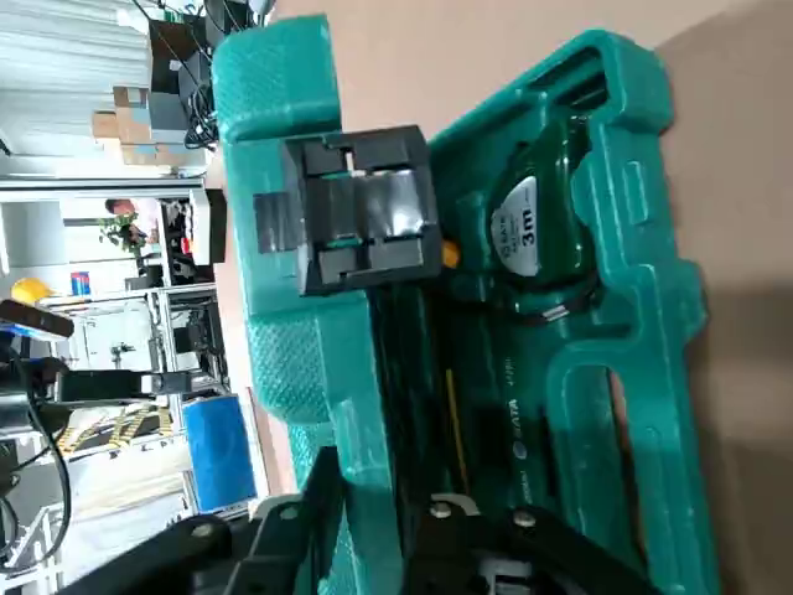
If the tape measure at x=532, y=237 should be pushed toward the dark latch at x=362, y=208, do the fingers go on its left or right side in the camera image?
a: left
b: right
b
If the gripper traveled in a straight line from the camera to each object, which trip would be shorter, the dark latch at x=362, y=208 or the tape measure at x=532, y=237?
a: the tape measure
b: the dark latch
b
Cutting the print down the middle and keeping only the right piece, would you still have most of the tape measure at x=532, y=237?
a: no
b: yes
b
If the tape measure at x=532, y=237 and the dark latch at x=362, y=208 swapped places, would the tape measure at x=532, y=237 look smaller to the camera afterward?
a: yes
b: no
b
